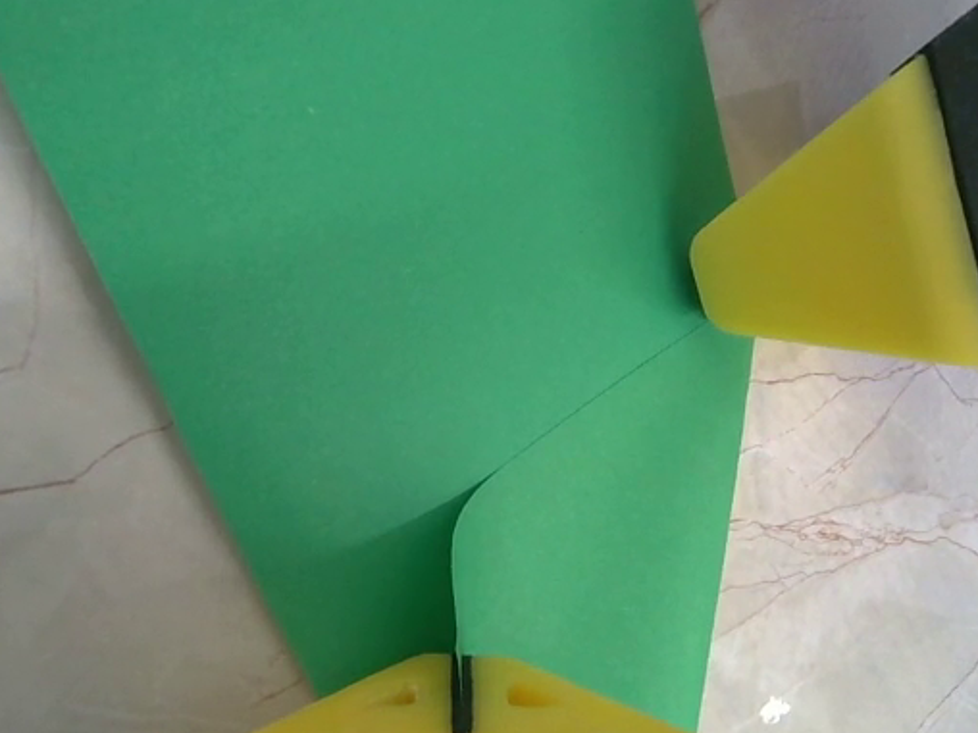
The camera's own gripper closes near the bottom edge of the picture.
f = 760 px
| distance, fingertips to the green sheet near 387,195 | 62mm |
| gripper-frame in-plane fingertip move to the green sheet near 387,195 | left 9mm, up 56mm |
